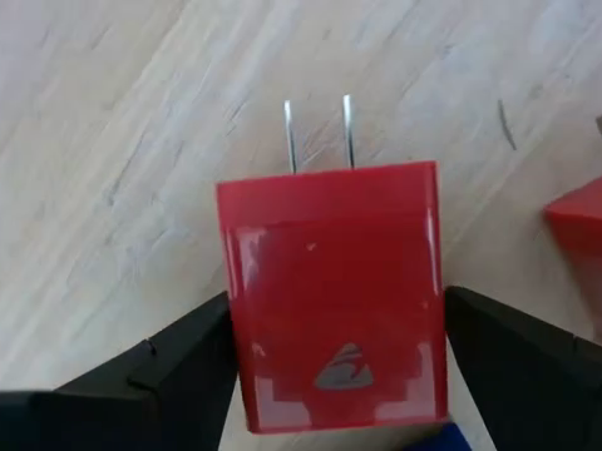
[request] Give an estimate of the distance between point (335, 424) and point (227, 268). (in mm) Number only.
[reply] 40
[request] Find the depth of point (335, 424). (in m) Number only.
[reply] 0.086
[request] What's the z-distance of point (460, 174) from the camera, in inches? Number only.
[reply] 4.1
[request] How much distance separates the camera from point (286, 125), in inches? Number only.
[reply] 4.0
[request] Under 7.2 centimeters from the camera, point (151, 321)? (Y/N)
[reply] N
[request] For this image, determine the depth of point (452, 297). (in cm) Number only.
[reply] 10.3
